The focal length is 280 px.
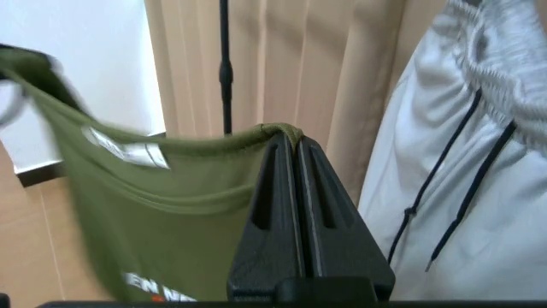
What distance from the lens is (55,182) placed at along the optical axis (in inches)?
56.97

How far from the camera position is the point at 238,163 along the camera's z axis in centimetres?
14.8
